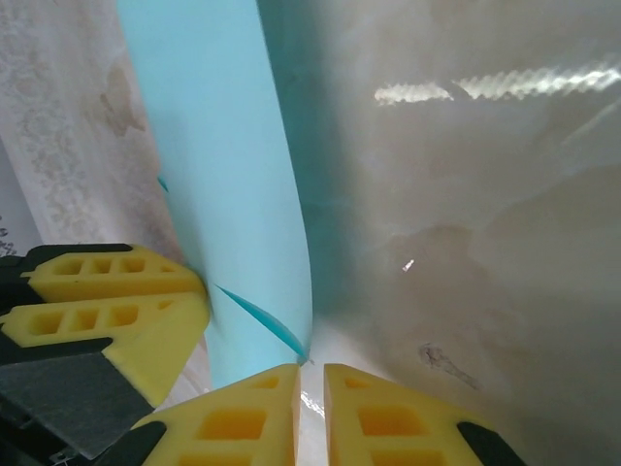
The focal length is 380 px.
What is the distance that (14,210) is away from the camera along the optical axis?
22.62 inches

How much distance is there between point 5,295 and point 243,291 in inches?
3.19

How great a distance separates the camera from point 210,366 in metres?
0.188

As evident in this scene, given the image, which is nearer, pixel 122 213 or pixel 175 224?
pixel 175 224

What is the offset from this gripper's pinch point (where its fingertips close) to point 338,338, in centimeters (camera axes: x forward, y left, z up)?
(0.9, -0.7, 0.8)

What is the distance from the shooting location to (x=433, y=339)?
0.258 feet

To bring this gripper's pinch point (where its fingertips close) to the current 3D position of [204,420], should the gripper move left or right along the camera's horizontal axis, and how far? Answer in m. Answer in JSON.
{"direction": "left", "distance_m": 0.019}

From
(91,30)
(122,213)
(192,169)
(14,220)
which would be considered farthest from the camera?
(14,220)

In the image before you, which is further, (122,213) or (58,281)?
(122,213)

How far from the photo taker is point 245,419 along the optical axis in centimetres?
7.1

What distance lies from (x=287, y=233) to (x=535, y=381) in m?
0.064

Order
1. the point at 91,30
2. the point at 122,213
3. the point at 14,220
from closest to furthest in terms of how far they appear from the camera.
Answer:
the point at 91,30
the point at 122,213
the point at 14,220

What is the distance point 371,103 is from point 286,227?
0.138 ft

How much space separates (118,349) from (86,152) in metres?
0.158

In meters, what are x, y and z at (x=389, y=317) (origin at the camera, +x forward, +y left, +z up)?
(0.086, -0.018, -0.018)

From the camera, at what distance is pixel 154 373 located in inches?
4.78

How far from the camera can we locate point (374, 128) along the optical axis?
72 mm

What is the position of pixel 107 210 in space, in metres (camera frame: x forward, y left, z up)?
(0.234, 0.126, 0.017)

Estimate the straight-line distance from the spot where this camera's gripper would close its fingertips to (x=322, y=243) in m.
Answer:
0.034

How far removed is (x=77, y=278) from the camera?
0.137 m

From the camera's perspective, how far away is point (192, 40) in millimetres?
103

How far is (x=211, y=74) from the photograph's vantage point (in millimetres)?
102

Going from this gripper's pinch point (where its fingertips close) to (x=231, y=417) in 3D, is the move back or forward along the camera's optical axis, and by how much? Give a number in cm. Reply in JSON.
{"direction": "back", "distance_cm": 2.3}

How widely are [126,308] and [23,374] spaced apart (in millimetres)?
33

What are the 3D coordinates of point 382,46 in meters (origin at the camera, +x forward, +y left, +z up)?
(0.065, -0.012, 0.033)

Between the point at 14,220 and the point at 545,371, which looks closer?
the point at 545,371

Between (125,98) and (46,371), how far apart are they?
106 millimetres
